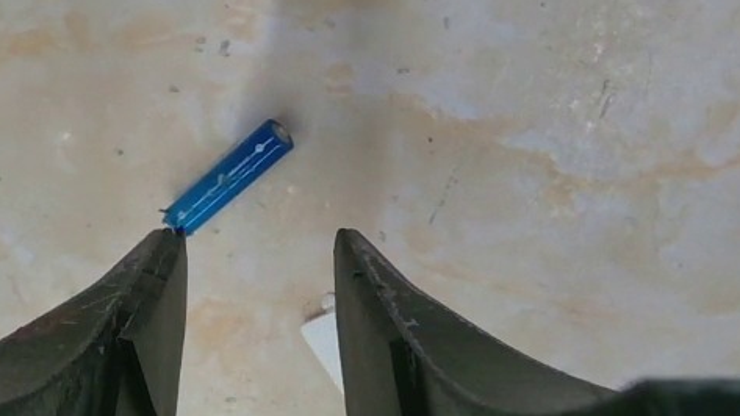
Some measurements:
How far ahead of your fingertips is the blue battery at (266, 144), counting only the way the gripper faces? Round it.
4 cm
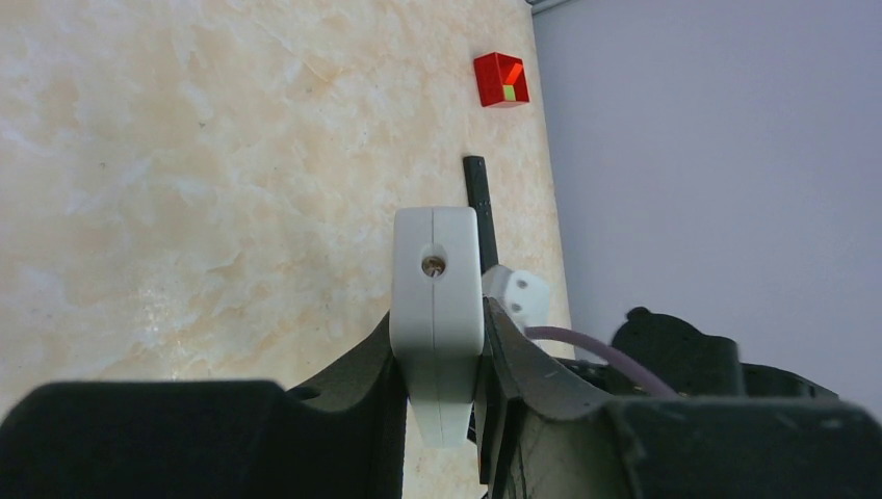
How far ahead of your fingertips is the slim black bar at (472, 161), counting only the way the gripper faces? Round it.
36 cm
